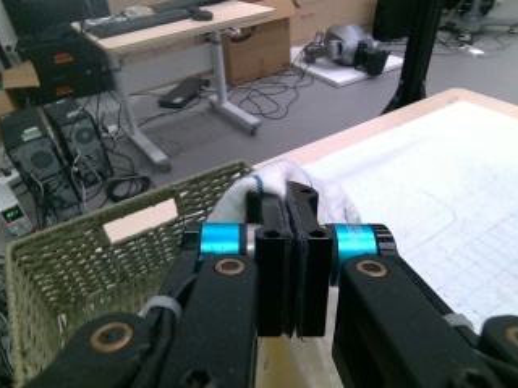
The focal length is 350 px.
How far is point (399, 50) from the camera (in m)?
2.827
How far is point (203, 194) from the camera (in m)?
0.411
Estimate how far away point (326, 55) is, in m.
2.619
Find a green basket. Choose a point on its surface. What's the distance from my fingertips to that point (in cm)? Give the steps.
Where the fingertips would meet: pixel (274, 217), depth ≈ 11.4 cm
Green basket: pixel (78, 277), depth ≈ 38.7 cm
Ahead = object depth - fingertip depth = 38.7 - 11.4 = 27.3 cm
Right of the fingertips ≈ -19.3 cm
Down from the fingertips ≈ 8.5 cm
Straight-line distance = sqrt(ahead^2 + right^2 + down^2) = sqrt(27.3^2 + (-19.3)^2 + 8.5^2) = 34.5 cm
